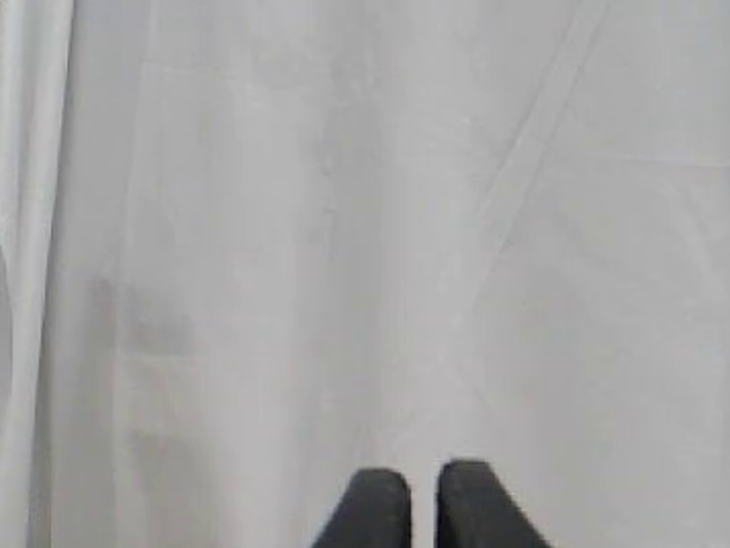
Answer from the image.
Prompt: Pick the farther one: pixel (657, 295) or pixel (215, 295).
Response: Pixel (215, 295)

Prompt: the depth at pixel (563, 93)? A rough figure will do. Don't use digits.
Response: Seven hundred sixteen millimetres

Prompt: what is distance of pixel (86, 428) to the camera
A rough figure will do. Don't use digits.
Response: One thousand twenty-eight millimetres

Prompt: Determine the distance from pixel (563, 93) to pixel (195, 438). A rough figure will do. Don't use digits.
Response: Four hundred sixty-three millimetres

